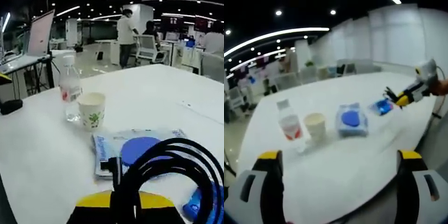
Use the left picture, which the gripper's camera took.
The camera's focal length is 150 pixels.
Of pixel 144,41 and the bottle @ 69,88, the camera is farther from pixel 144,41.
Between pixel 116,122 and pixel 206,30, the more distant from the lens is pixel 206,30.
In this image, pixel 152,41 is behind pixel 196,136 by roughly 94.0 inches.
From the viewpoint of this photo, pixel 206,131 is 14.6 inches away.
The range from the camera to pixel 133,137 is 13.3 inches.
